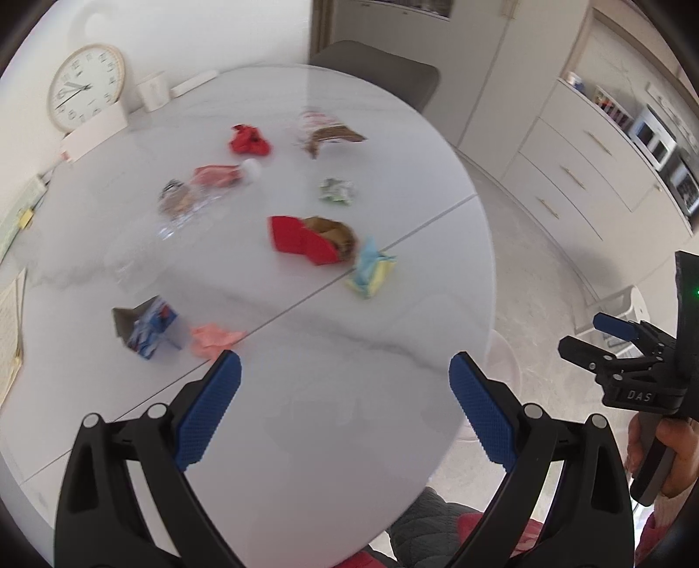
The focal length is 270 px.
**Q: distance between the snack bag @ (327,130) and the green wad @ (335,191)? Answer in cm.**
My estimate is 11.1 centimeters.

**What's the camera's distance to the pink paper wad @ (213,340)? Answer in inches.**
Approximately 9.2 inches.

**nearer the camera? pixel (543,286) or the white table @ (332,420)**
The white table @ (332,420) is nearer.

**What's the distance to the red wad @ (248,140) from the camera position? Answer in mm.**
Depth: 367 millimeters.

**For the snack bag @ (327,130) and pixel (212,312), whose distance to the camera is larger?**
That's the snack bag @ (327,130).

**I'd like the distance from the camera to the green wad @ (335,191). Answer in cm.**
It's about 34.2 centimeters away.

